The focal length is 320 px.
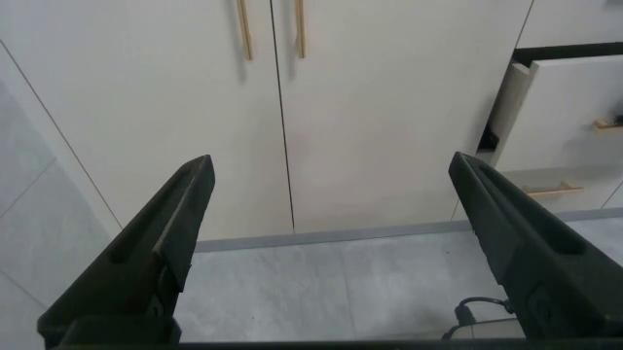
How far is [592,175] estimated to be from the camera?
747mm

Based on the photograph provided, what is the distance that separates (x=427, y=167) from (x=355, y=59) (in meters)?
0.302

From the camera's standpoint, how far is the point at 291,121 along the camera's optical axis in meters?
0.590

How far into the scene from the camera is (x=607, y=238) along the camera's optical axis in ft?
2.883

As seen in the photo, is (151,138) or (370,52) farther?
(151,138)

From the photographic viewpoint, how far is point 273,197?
71.7 cm

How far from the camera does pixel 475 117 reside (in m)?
0.613

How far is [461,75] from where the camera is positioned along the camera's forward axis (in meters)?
0.554

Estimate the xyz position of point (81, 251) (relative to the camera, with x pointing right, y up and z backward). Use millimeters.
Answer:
(-475, -152, -662)

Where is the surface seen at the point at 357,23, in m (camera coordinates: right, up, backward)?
(0.076, 0.238, -0.486)

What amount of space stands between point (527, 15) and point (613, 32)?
6.61 inches

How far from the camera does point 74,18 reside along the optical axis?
458mm

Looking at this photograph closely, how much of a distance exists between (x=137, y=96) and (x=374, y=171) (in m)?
0.473

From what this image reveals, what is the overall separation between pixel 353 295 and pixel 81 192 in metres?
0.658

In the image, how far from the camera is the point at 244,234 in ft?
2.608

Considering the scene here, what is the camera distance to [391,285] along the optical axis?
0.804 meters

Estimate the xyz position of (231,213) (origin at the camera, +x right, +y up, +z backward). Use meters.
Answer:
(-0.179, -0.081, -0.741)

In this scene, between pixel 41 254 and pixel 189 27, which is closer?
pixel 189 27

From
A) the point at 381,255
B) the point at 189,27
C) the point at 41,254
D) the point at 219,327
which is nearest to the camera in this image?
the point at 189,27

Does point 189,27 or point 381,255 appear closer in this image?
point 189,27

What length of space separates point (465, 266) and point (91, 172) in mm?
906

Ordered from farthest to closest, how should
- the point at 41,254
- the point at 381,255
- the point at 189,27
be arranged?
the point at 381,255 > the point at 41,254 > the point at 189,27

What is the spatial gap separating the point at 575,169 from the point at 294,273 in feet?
2.366
